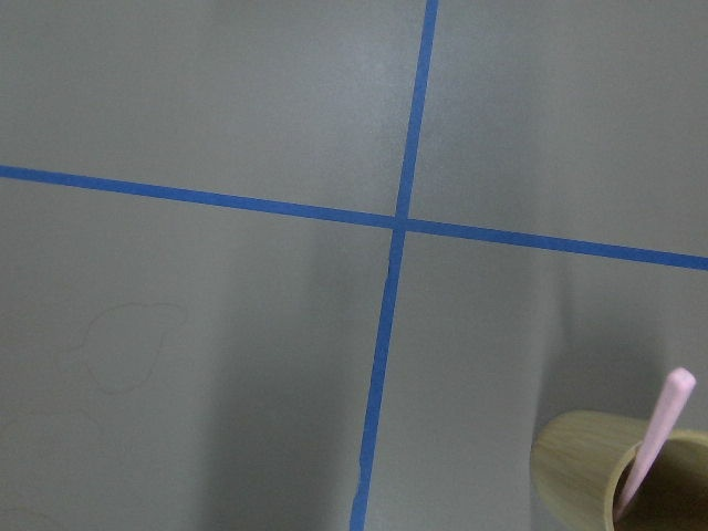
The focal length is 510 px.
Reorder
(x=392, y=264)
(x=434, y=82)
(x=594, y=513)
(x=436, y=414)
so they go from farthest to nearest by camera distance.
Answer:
1. (x=434, y=82)
2. (x=392, y=264)
3. (x=436, y=414)
4. (x=594, y=513)

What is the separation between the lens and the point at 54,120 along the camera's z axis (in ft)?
1.436

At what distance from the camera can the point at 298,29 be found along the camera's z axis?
0.444m

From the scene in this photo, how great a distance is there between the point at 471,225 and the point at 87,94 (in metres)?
0.345

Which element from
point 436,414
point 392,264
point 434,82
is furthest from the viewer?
point 434,82

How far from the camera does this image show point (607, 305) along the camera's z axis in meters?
0.383

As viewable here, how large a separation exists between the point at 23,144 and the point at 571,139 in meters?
0.457

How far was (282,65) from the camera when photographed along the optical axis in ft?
1.435

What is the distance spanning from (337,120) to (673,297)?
29.4 cm

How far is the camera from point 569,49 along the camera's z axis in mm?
427

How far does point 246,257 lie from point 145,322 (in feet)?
0.303

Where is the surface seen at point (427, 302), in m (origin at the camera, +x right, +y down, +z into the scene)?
(0.055, 0.030, 0.391)

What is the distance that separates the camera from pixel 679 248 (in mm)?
389

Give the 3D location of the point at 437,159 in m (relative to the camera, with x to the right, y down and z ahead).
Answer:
(0.066, -0.084, 0.413)

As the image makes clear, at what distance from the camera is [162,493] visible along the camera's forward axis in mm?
372

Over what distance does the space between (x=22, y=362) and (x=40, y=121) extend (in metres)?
0.204

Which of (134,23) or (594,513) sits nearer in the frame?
(594,513)

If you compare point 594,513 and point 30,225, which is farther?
point 30,225

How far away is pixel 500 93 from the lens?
0.422 meters

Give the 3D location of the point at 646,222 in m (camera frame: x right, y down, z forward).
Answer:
(0.225, -0.032, 0.395)

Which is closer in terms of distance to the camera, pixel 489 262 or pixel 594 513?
pixel 594 513

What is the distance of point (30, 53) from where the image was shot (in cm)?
45.3

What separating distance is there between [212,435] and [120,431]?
7.1 cm
